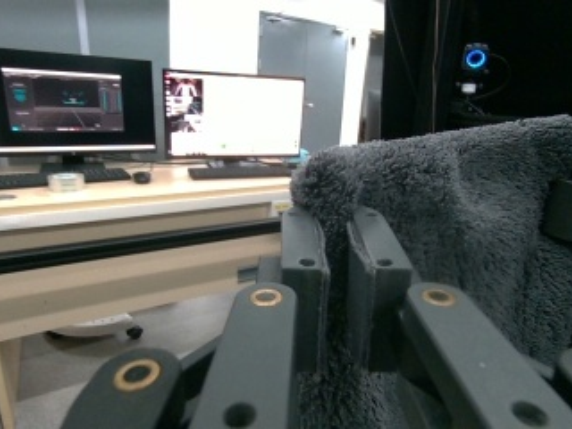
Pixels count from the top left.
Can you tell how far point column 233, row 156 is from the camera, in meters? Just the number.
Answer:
1.701
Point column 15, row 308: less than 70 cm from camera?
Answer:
no
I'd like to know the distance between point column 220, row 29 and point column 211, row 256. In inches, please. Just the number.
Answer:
137.0
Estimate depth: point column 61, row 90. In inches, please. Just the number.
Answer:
54.1
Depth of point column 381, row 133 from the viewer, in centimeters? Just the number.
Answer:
131.6
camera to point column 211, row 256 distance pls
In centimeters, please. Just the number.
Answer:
144.0
